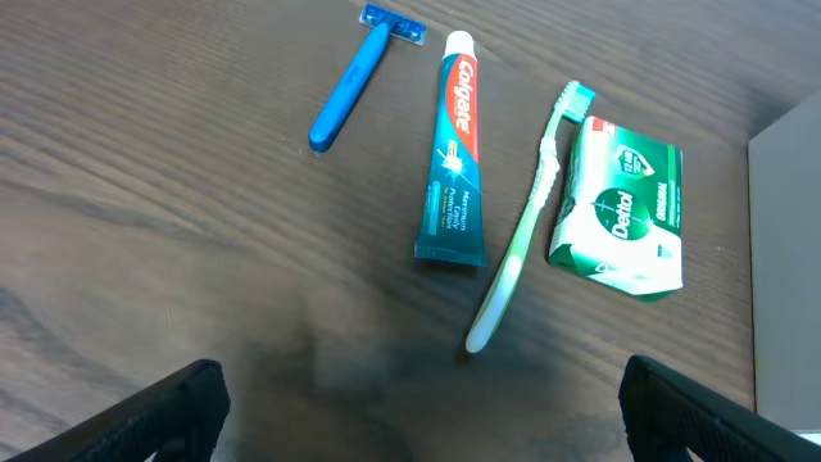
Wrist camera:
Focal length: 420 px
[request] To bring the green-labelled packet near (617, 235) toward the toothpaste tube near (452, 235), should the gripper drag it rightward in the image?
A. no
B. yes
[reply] A
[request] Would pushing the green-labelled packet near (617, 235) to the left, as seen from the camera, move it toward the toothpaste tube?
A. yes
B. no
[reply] A
